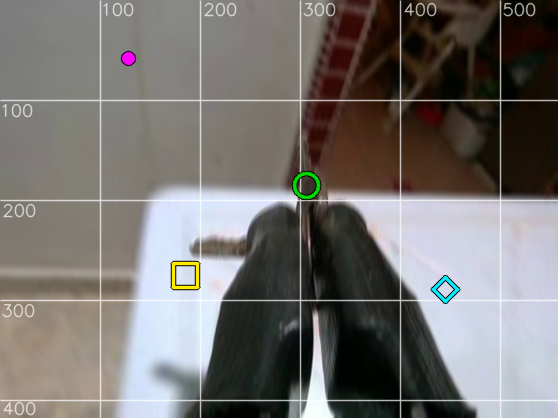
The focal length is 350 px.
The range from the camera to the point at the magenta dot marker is 576 mm.
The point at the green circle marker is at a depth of 106 mm.
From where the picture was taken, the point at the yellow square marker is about 214 mm away.
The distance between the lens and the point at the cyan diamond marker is 247 mm.
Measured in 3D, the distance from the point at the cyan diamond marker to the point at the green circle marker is 190 mm.
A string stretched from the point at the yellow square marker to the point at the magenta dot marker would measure 498 mm.
